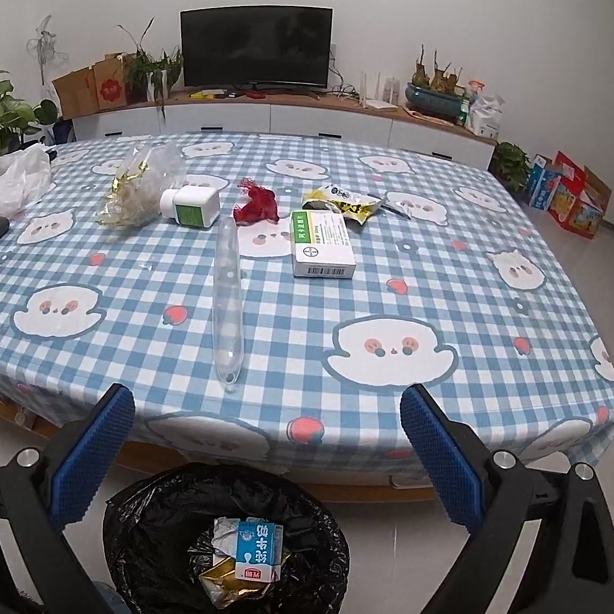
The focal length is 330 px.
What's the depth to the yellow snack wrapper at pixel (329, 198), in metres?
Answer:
0.441 m
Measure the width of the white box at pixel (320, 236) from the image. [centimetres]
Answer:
6.2 cm
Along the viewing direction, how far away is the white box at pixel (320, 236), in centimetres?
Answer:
34.8 cm
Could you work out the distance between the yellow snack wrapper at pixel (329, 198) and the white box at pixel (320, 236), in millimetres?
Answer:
121 mm
